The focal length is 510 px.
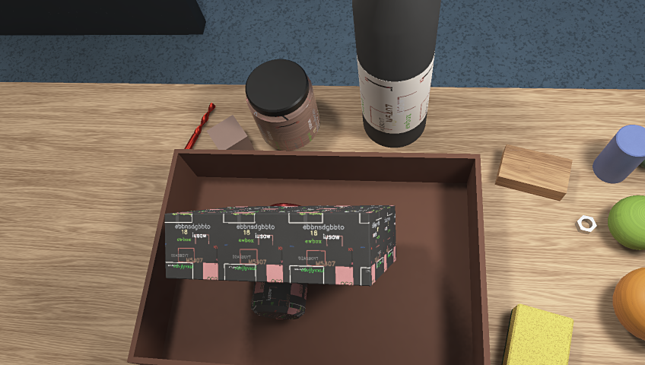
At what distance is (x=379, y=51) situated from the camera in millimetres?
518

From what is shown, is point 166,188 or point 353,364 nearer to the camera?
point 353,364

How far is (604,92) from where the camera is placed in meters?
0.69

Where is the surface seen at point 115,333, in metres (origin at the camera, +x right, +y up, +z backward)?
(-0.260, -0.190, -0.639)

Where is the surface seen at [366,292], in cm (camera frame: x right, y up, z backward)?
(5.3, -13.4, -62.0)

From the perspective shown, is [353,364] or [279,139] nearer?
[353,364]

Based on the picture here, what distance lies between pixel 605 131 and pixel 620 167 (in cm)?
8.7

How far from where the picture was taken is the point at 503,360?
1.863 ft

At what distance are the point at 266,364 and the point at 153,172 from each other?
31.7 cm

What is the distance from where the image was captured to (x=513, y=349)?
21.45 inches

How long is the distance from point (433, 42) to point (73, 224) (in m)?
0.54

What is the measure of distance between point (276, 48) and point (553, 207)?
1.20m

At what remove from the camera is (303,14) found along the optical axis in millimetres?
1695

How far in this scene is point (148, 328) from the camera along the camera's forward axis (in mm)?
583

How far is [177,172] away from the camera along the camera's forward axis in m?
0.65

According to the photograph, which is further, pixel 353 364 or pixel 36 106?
pixel 36 106

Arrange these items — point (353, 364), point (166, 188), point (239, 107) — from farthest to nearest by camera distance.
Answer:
point (239, 107), point (166, 188), point (353, 364)

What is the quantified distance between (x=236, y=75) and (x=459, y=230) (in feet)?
3.80

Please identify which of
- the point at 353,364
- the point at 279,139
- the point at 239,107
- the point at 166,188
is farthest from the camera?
the point at 239,107

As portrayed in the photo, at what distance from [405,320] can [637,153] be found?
324mm

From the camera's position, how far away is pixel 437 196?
65.9 centimetres

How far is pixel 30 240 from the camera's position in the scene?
2.323 feet

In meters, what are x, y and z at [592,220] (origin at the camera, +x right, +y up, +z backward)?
(0.326, -0.047, -0.615)
